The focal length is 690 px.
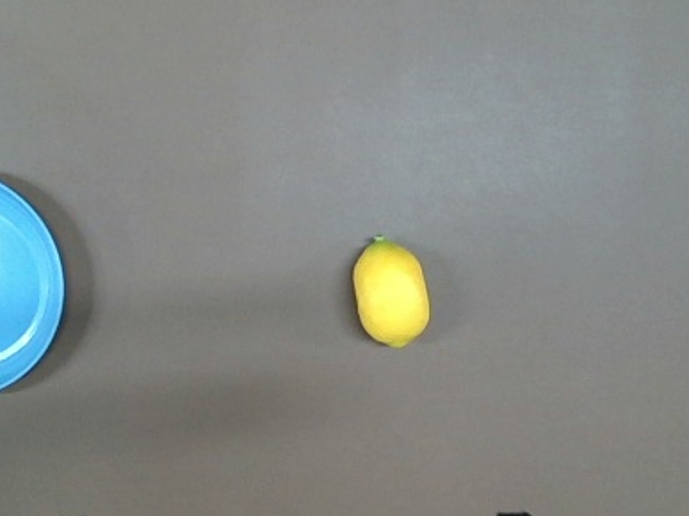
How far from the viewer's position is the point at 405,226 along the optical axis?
602 millimetres

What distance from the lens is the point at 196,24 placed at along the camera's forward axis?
589mm

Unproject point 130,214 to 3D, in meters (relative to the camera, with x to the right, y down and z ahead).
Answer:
(-0.186, -0.038, 0.600)

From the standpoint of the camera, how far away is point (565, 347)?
0.61m

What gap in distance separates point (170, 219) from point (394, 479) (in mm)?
306

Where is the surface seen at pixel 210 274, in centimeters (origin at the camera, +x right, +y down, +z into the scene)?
(-11.7, 1.5, 60.4)

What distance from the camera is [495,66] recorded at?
23.31 inches

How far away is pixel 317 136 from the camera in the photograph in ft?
1.96

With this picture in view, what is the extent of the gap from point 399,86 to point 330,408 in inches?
11.35

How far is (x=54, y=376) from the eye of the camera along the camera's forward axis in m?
0.61

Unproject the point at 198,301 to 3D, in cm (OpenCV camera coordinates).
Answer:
(-12.9, 3.9, 60.6)

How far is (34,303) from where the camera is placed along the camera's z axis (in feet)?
1.95

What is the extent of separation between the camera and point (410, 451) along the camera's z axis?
616 millimetres

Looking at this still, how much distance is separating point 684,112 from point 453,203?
21.4cm

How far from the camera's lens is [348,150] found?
597 mm

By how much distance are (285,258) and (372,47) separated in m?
0.20

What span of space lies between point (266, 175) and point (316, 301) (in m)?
0.12

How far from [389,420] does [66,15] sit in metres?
0.45
